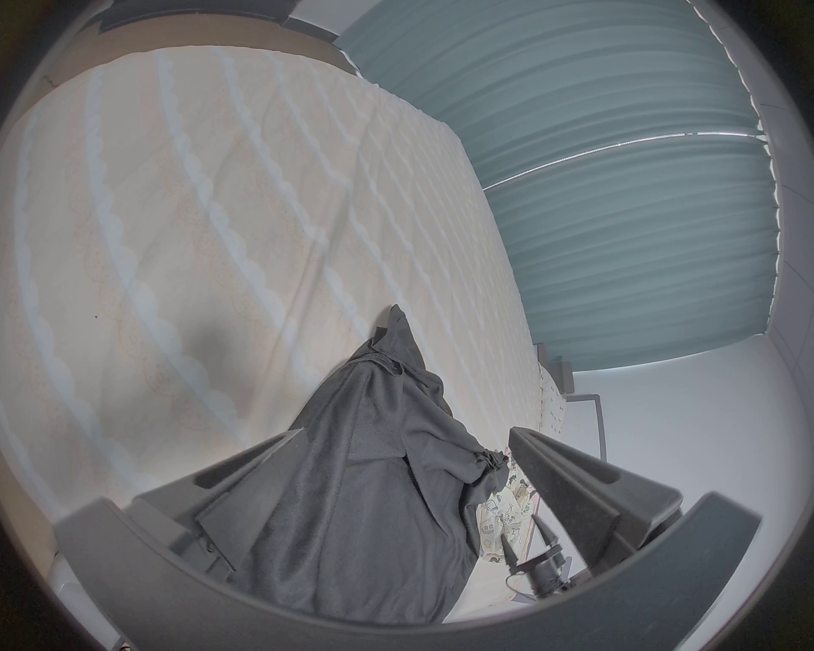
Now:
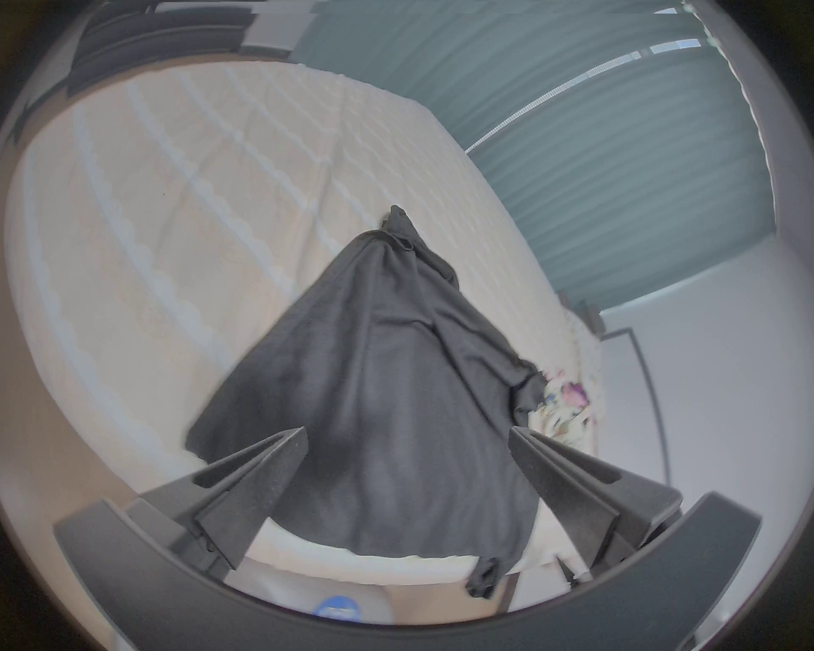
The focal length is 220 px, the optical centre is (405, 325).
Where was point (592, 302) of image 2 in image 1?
[567, 360]
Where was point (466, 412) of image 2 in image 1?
[417, 522]
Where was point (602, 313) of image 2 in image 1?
[574, 373]
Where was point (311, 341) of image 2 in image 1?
[278, 505]
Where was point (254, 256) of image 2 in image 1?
[213, 411]
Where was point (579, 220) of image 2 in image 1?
[577, 284]
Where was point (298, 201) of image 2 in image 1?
[271, 313]
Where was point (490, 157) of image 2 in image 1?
[507, 199]
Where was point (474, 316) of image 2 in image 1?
[448, 428]
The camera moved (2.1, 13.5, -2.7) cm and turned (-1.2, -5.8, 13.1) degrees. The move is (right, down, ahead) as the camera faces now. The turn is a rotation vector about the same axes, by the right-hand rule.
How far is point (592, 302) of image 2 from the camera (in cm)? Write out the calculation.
Same point in image 1: (567, 360)
Lens distortion: too large to triangulate
Estimated depth ≈ 159.6 cm
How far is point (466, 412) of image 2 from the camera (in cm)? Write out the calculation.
Same point in image 1: (417, 522)
Lens distortion: too large to triangulate
Estimated depth ≈ 25.8 cm
